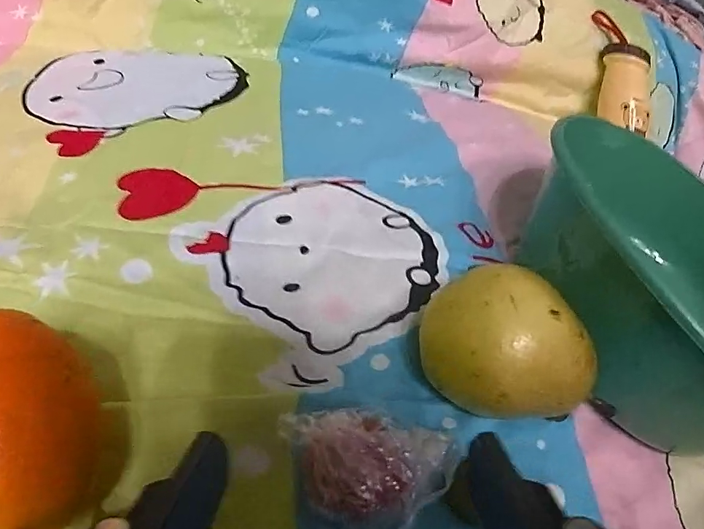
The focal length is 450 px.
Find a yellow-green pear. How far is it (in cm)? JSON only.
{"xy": [506, 341], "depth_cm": 13.3}
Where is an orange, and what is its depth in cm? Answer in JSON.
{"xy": [0, 426], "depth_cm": 7.4}
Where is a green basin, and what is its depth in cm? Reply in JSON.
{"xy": [667, 390], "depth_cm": 14.2}
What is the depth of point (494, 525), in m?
0.09
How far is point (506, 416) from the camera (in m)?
0.15
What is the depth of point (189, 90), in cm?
25.8
